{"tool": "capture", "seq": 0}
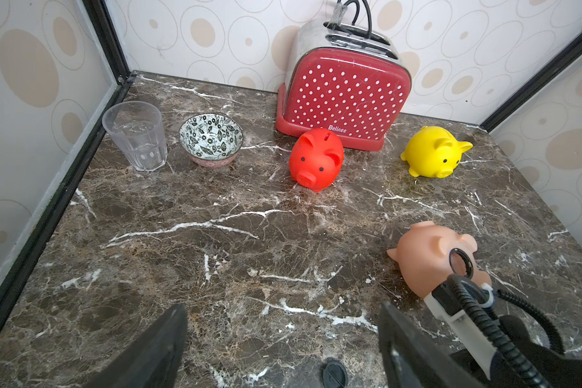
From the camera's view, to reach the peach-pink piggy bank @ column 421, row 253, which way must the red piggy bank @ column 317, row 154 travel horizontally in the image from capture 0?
right
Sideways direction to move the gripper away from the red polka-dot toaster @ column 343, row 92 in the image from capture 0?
left
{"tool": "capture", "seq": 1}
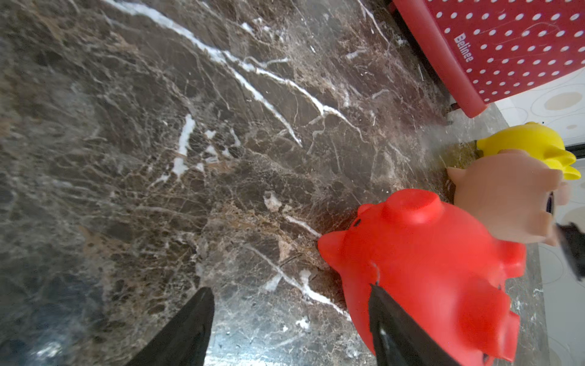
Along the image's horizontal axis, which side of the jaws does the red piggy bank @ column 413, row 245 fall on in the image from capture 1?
right
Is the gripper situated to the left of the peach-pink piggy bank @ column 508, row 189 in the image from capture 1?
yes
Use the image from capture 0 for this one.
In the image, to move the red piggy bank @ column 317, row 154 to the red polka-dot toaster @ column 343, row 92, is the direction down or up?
up
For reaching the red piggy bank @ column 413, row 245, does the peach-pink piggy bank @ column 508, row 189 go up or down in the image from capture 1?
down
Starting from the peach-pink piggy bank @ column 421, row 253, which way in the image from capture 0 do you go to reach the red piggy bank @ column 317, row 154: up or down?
up
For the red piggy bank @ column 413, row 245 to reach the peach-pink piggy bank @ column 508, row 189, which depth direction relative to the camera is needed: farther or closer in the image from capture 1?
farther
